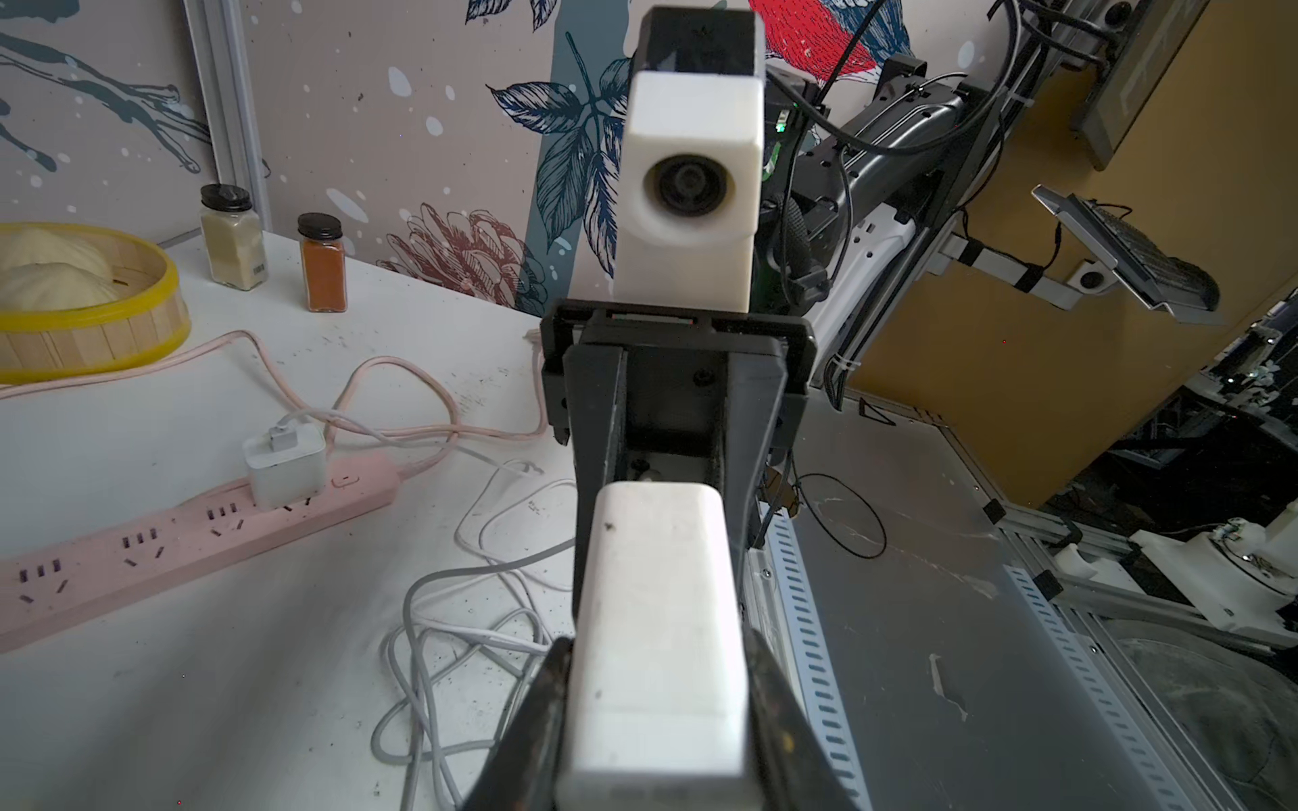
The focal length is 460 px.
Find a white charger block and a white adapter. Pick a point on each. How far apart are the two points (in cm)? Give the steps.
White charger block: at (656, 730), depth ≈ 6.7 cm
White adapter: at (286, 451), depth ≈ 32.4 cm
Offset across the image ≈ 25.7 cm
Depth offset = 32.4 - 6.7 = 25.7 cm
Straight-line distance = √(offset across the image² + depth offset²) = √(25.7² + 25.7²) = 36.3 cm
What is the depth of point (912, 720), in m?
0.422
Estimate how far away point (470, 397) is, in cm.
55.4
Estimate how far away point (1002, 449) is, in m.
1.020
